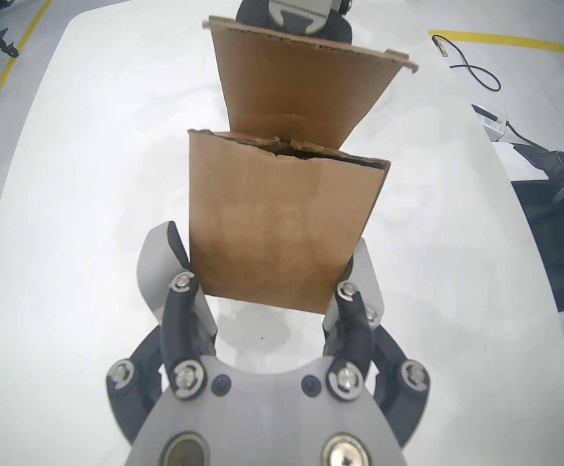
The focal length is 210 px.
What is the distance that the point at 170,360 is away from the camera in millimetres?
62

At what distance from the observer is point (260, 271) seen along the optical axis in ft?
0.341

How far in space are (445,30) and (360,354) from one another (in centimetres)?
195.2

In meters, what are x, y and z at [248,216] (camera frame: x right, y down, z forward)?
(-0.009, -0.009, 0.091)

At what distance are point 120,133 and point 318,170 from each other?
0.267 meters

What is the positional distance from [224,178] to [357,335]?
0.250ft

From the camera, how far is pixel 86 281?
0.621ft

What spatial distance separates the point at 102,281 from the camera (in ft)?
0.619

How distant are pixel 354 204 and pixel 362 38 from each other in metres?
0.348

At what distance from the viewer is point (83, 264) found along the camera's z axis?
194 millimetres

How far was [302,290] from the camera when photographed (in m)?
0.108

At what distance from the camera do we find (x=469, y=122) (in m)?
0.241

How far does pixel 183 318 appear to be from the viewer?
7.4 centimetres

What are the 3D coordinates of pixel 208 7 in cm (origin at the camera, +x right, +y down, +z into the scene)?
(-9.6, -35.9, 30.4)

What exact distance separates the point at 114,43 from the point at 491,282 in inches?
22.18

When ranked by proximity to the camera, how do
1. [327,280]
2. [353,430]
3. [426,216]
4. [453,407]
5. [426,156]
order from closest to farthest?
[353,430], [327,280], [453,407], [426,216], [426,156]

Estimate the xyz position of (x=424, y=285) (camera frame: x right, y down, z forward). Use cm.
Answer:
(14.0, 4.4, 18.5)

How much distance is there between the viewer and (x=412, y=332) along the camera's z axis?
0.570ft

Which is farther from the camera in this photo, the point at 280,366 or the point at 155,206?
the point at 155,206

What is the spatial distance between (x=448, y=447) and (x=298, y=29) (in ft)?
0.924

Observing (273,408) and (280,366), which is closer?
(273,408)

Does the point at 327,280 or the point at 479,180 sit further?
the point at 479,180

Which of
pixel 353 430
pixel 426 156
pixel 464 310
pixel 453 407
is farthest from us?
pixel 426 156
